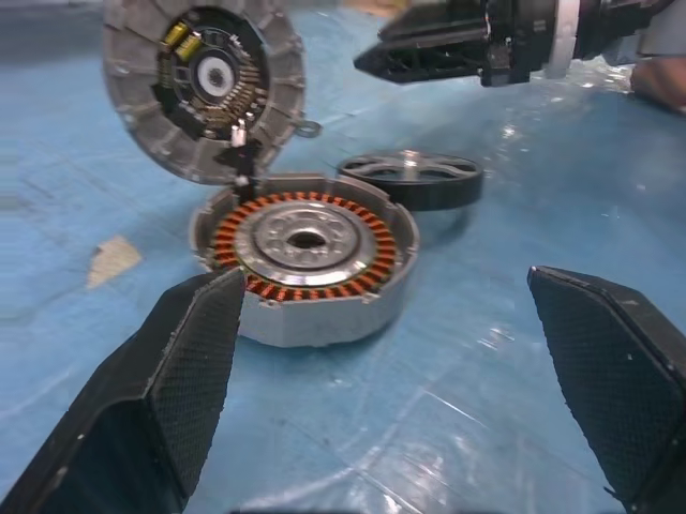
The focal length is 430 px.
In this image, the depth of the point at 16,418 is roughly 13.9 cm.
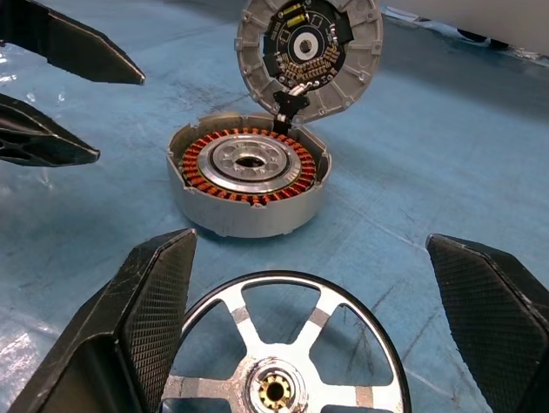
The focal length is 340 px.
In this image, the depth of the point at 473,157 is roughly 28.1 cm.
